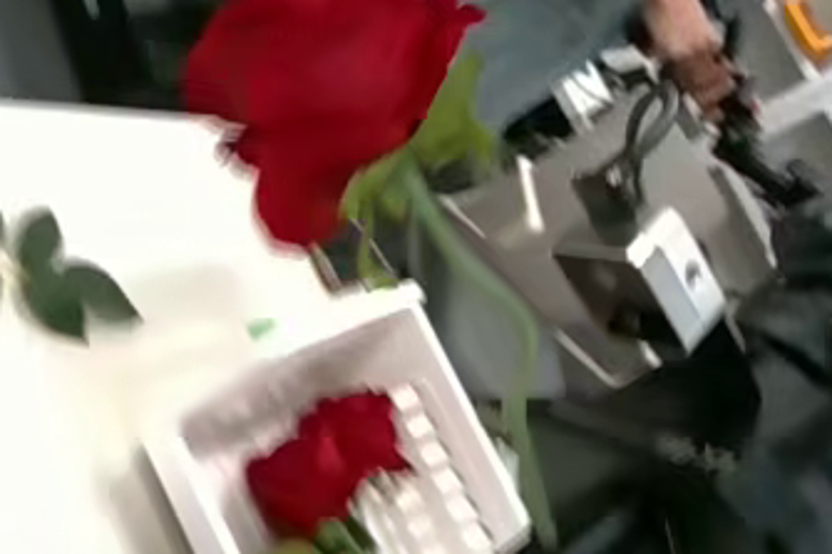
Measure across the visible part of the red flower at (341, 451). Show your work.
True size ~ 12.2 cm
Endpoints: (262, 515), (393, 411)
Size in pixels = sqrt((393 - 262)**2 + (515 - 411)**2) = 167 px
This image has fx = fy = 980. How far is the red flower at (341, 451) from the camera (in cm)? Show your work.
Distance from the camera = focal length * true size / size in pixels = 980 * 12.2 / 167 = 71.6 cm
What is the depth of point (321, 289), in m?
0.933
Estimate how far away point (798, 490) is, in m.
0.284
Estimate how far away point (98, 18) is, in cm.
210.6
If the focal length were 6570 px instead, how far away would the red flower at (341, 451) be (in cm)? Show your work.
Distance from the camera = focal length * true size / size in pixels = 6570 * 12.2 / 167 = 480.0 cm
